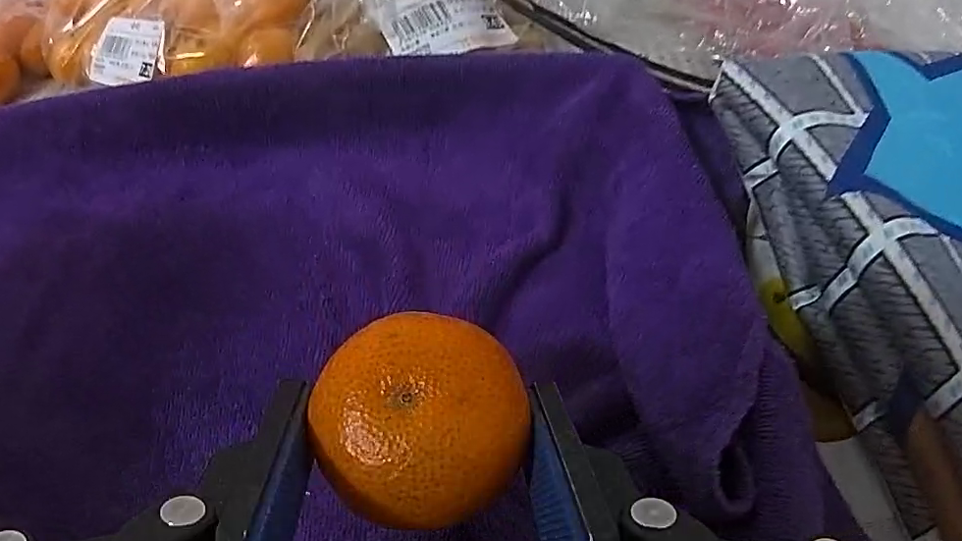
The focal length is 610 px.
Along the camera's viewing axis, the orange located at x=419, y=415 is 0.098 meters out.
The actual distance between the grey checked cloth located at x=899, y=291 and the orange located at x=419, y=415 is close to 0.120 meters.
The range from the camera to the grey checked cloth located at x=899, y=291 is 0.113 meters.
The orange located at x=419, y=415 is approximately 0.040 meters in width.
